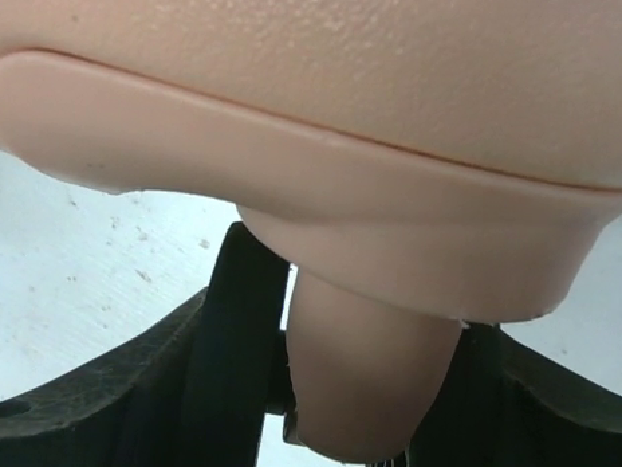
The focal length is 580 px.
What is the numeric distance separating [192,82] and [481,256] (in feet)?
0.116

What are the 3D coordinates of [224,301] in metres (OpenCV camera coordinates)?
(-0.014, 0.011, 0.099)

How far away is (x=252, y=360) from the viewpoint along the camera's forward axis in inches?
3.72

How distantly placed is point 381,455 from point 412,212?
49 mm

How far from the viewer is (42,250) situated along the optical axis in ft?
1.124

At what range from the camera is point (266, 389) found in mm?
94

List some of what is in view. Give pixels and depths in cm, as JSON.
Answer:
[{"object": "pink caster fork", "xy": [365, 376], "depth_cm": 8.2}, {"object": "shell", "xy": [378, 27], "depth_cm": 4.8}]

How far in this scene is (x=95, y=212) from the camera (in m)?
0.324

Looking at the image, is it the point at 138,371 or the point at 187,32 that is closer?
the point at 187,32

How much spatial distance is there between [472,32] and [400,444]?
2.64 inches

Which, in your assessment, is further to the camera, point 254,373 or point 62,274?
point 62,274

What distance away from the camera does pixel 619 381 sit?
27.2 centimetres

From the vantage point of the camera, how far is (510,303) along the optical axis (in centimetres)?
6.9

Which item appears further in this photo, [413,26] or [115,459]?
[115,459]

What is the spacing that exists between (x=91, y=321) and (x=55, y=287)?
0.095 feet

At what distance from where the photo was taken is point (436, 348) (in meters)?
0.083

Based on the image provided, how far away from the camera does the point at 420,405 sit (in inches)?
3.48

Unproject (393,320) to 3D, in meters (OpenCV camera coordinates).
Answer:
(0.011, 0.012, 0.078)
